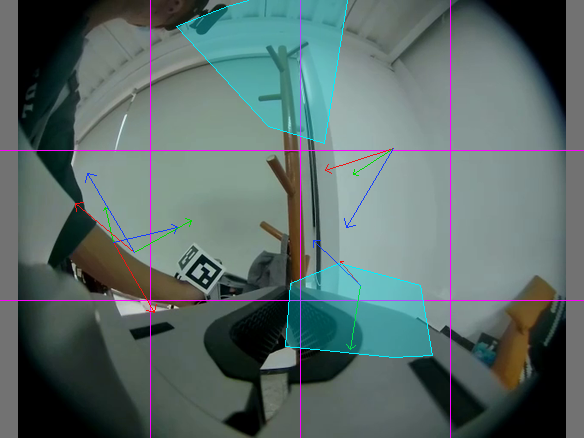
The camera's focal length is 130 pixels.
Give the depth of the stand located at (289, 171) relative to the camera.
About 27.0 cm from the camera.
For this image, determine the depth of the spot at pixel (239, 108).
Approximately 66.2 cm.
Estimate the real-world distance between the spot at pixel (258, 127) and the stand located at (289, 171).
68.0 cm or so.
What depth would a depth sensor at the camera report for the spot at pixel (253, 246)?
That's 75.9 cm.
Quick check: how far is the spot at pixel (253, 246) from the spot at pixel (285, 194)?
37.0 cm or so.
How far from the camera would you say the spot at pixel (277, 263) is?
28.6 cm.
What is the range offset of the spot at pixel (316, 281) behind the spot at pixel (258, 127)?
by 16.0 cm
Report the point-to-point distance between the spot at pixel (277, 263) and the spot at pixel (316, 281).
I'd say 69.6 cm.
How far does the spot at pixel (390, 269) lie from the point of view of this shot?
Roughly 65.7 cm.
